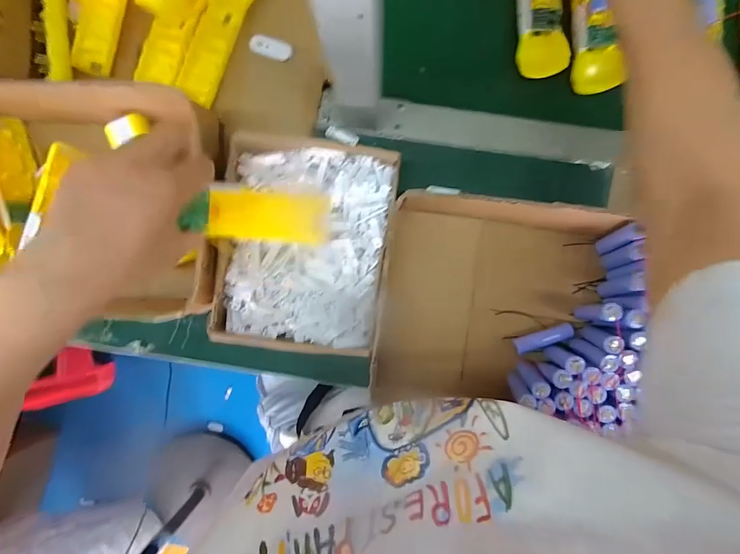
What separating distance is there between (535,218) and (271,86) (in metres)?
0.33

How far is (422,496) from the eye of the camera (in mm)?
232

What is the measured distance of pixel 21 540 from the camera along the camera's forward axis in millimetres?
922

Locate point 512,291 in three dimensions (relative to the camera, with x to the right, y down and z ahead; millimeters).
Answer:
(179, 19, 462)

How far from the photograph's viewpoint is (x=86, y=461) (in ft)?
4.12

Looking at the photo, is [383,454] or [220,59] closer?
[383,454]

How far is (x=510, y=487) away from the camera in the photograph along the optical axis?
0.740 ft

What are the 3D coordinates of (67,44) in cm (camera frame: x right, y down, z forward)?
(-33.7, -25.9, 41.1)

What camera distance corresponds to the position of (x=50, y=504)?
3.842 ft

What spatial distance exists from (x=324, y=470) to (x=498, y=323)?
304 millimetres

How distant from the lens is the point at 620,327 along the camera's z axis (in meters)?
0.36

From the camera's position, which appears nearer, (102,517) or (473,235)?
(473,235)

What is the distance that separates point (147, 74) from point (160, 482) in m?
1.09

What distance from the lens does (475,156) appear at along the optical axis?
0.46 metres

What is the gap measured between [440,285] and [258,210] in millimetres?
249

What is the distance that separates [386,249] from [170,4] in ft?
1.19

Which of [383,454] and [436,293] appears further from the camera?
[436,293]

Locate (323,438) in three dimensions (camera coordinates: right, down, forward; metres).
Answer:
(-0.035, 0.120, 0.275)

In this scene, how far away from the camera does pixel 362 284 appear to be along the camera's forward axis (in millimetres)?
382

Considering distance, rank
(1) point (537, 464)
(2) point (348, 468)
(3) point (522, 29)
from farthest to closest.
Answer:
(3) point (522, 29) → (2) point (348, 468) → (1) point (537, 464)

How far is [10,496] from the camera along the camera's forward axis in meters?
1.03

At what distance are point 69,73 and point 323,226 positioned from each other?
0.34 metres

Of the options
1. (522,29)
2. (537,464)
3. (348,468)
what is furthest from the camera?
(522,29)
